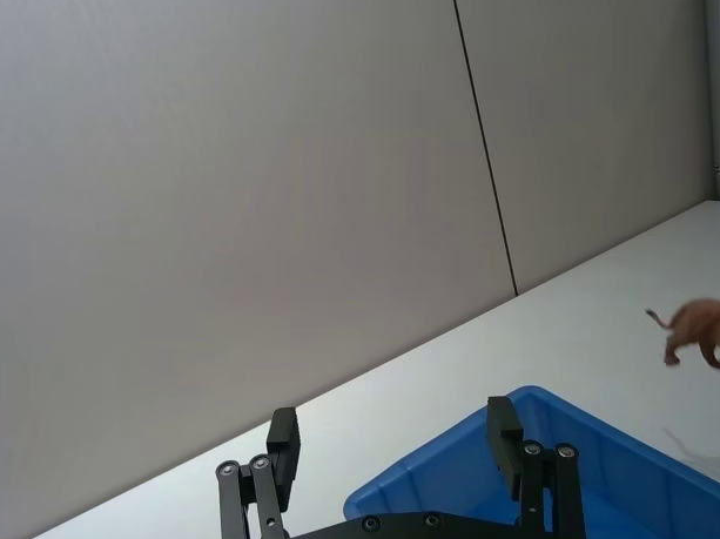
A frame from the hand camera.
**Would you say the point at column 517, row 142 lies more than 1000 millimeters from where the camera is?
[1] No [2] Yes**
[1]

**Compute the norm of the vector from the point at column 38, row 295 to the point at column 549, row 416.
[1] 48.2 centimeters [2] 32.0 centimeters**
[1]

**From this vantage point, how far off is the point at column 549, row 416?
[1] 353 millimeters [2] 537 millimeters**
[1]

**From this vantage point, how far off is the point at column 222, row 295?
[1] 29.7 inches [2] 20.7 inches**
[2]

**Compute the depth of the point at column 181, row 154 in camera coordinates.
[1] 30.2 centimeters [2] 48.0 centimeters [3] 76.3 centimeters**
[2]

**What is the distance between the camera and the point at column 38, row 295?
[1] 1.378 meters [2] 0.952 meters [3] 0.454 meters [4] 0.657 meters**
[3]

